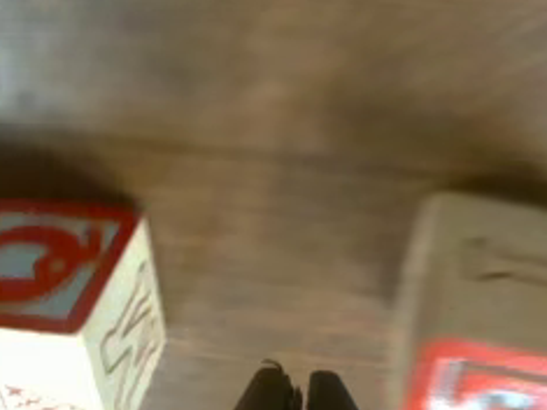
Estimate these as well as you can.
[request] What depth would a depth sensor at the camera report for the point at 129,24?
(a) 6.2 centimetres
(b) 19.5 centimetres
(c) 11.0 centimetres
[reply] (c)
[request] How long would a straight line from the point at 538,19 to the point at 110,341 be?
(a) 2.5 centimetres
(b) 4.4 centimetres
(c) 7.8 centimetres
[reply] (c)
[request] Camera-to-point at 131,213 range?
(a) 13.1 centimetres
(b) 7.5 centimetres
[reply] (a)
[request] So how far away from us is the point at 527,166 in this picture?
(a) 11.2 centimetres
(b) 2.4 centimetres
(c) 24.1 centimetres
(d) 5.2 centimetres
[reply] (a)
[request] What is the distance between the camera and the point at 538,19?
(a) 5.3 centimetres
(b) 9.8 centimetres
(c) 34.0 centimetres
(d) 18.3 centimetres
[reply] (b)
[request] how far is it the point at 131,213 to the point at 129,24
(a) 1.7 centimetres
(b) 3.5 centimetres
(c) 0.8 centimetres
(d) 7.2 centimetres
[reply] (b)
[request] Tell me the distance from the viewpoint to the point at 264,133.
(a) 11.7 centimetres
(b) 5.9 centimetres
(c) 23.3 centimetres
(d) 3.0 centimetres
[reply] (a)
